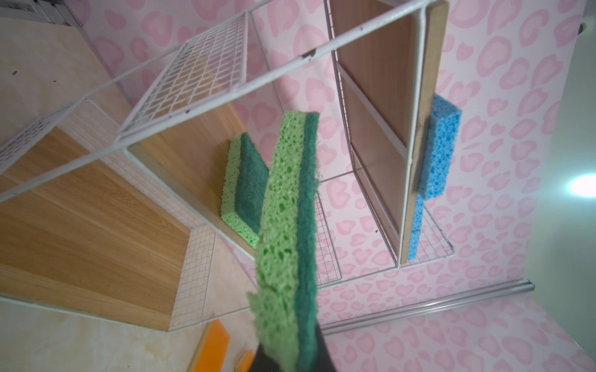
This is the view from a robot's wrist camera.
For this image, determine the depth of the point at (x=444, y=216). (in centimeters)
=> Looking through the camera, the point at (x=444, y=216) is about 66.5 cm away.
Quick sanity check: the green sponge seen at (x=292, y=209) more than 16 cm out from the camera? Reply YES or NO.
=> NO
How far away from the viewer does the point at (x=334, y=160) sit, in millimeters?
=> The depth of the point at (x=334, y=160) is 561 mm.
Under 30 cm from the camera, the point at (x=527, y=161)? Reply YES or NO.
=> NO
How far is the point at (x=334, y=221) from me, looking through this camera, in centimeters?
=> In camera coordinates, the point at (x=334, y=221) has a depth of 65.9 cm.
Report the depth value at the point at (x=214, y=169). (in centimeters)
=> The point at (x=214, y=169) appears at a camera distance of 19.7 cm.
